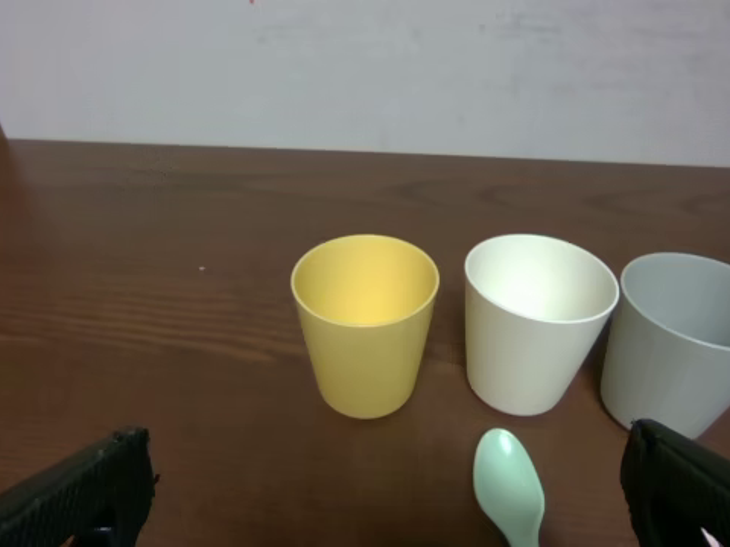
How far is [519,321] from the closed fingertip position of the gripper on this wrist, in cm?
15.0

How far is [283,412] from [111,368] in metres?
0.12

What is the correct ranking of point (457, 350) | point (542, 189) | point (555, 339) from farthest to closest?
point (542, 189)
point (457, 350)
point (555, 339)

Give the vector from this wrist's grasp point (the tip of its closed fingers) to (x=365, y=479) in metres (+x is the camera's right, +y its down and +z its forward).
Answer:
(-0.001, 0.071, 0.157)

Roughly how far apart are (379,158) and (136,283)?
0.30 metres

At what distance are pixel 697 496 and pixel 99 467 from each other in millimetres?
93

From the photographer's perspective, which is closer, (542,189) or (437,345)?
(437,345)

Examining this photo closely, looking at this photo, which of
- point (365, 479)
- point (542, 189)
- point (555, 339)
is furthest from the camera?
point (542, 189)

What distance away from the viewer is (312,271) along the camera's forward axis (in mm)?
271

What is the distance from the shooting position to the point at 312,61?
0.54 metres

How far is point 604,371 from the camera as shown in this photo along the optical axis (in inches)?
10.94

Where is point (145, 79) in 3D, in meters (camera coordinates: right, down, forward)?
(-0.252, -0.223, 0.570)

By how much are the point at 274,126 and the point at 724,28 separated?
1.566ft

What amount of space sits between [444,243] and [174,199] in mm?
275

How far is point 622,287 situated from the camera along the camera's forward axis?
0.24m

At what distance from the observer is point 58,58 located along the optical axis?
56.7 cm

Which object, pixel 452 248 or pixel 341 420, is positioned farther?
pixel 452 248

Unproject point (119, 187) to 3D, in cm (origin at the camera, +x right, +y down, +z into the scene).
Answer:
(-25.8, -9.1, 52.5)

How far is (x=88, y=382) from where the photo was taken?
0.31 metres

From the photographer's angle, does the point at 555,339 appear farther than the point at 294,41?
No

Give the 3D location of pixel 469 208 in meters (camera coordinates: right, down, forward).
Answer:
(0.102, -0.063, 0.480)

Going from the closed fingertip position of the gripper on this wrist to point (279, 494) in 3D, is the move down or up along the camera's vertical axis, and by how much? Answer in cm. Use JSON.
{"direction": "down", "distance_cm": 7.6}

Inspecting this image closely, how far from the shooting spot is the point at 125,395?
0.980 ft

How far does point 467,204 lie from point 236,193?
0.23m

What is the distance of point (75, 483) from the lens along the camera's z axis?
0.07 metres

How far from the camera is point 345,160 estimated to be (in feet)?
1.88

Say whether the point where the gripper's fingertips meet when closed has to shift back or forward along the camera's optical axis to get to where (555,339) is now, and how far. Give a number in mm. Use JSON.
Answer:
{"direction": "forward", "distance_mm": 133}
